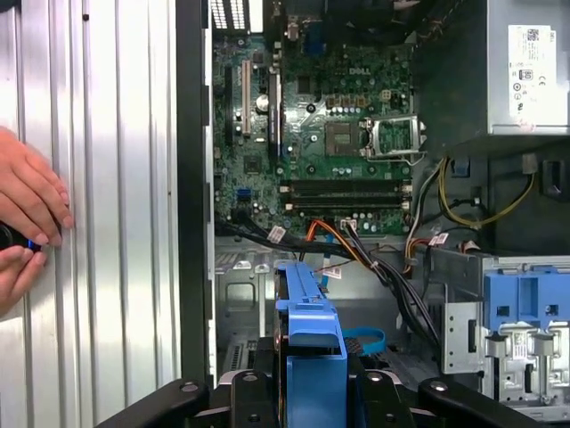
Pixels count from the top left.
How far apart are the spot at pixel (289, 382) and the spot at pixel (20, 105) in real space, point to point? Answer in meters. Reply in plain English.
It comes to 0.495 metres.

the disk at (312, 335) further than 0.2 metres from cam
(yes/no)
No.

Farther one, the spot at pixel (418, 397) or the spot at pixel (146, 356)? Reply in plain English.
The farther one is the spot at pixel (146, 356).

